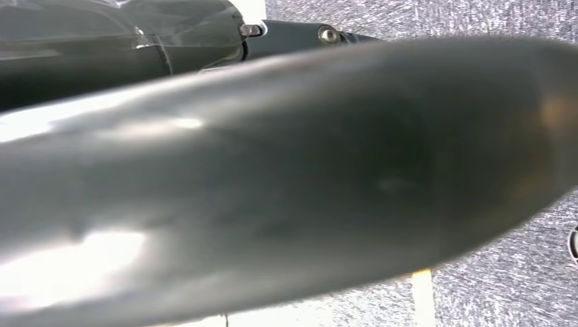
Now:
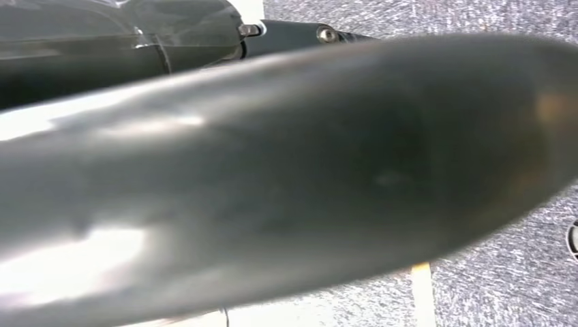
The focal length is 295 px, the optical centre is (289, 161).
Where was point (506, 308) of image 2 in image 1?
[507, 313]
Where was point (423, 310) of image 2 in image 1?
[423, 313]
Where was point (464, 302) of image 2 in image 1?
[465, 306]
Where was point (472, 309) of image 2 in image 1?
[473, 313]
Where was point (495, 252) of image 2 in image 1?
[496, 256]
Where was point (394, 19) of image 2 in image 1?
[397, 22]
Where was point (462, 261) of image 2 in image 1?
[463, 265]
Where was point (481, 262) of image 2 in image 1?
[482, 266]
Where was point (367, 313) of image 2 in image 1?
[367, 316]
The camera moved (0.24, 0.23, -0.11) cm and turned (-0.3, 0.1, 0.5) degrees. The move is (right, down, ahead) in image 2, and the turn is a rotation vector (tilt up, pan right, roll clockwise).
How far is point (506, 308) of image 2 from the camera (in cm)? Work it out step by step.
Same point in image 1: (507, 313)
Lens distortion: small
Without the rotation = (507, 313) rotated by (0.3, -0.1, -0.5) degrees = (507, 309)
Shift in x = 507 - 506 = 1 px, too small to triangulate
Estimated depth ≈ 104.8 cm
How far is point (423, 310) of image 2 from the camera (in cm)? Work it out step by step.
Same point in image 1: (423, 313)
Lens distortion: small
Without the rotation = (423, 313) rotated by (0.3, -0.1, -0.5) degrees = (423, 310)
Shift in x = 423 - 423 = 0 px, too small to triangulate
Estimated depth ≈ 124.8 cm
